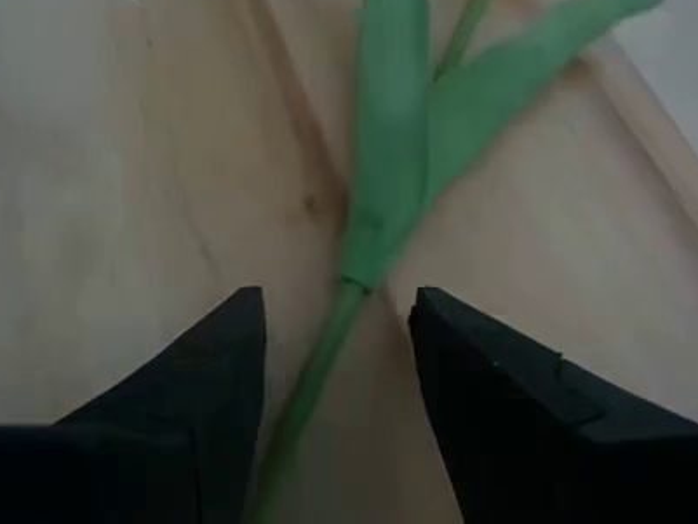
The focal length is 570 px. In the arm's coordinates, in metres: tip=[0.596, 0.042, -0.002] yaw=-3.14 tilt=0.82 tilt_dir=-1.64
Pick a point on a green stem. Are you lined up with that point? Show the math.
Green stem: pixel (331, 333)
Where the gripper would land, going straight down: (344, 311)
Offset right in the image ≈ -0.003 m
Offset up in the image ≈ -0.005 m
Image right, in the arm's axes = (cos(yaw), sin(yaw)) = (cos(-3.14), sin(-3.14)) = (-1.000, -0.002)
Image up, in the arm's axes = (-sin(yaw), cos(yaw)) = (0.002, -1.000)
Move = offset right × image right + offset up × image up = -0.003 × (-1.000, -0.002) + (-0.005) × (0.002, -1.000) = (0.003, 0.005) m
Target = tip + move = (0.596, 0.042) + (0.003, 0.005) = (0.599, 0.047) m
Distance to move = √(0.003² + 0.005²) = 0.006 m
Lined up (within 0.02 m)? 0.006 < 0.02, so yes
